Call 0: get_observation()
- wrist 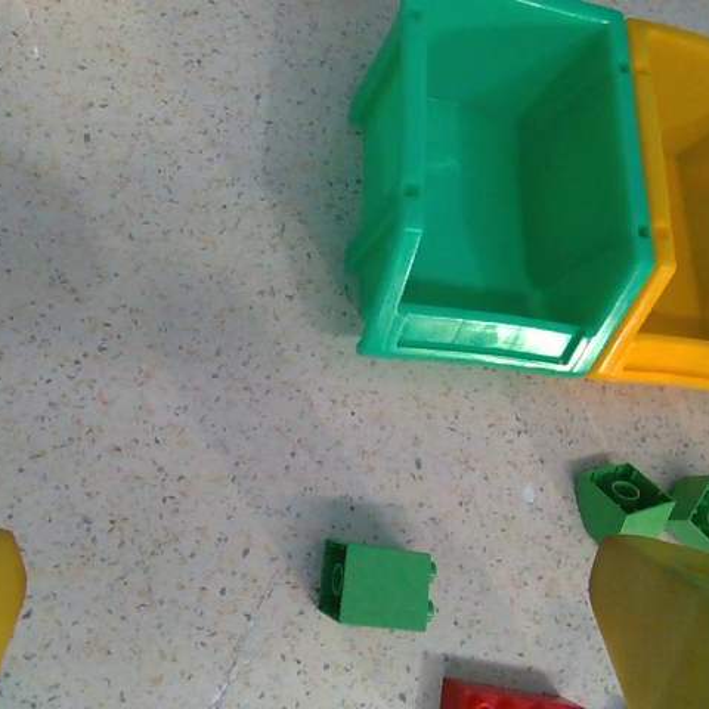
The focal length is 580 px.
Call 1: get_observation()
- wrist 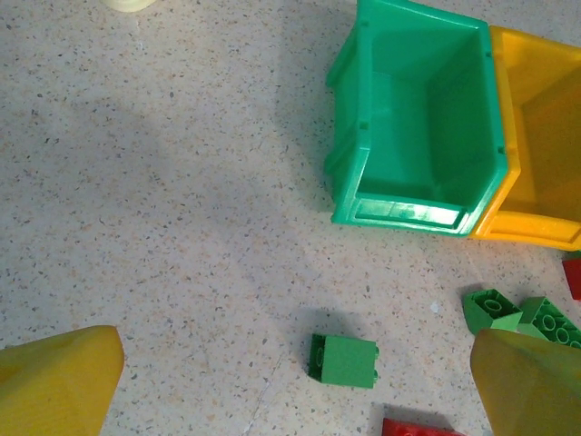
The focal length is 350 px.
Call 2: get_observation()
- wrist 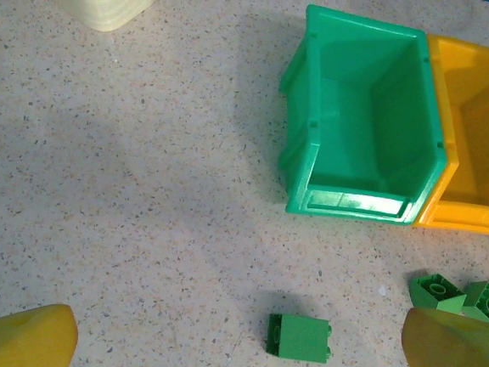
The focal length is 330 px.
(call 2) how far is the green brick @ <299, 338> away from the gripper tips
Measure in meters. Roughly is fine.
0.18

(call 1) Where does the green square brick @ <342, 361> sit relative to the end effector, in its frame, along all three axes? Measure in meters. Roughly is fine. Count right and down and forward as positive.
[+0.03, +0.13, +0.10]

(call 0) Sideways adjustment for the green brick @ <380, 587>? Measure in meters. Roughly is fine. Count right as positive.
+0.03

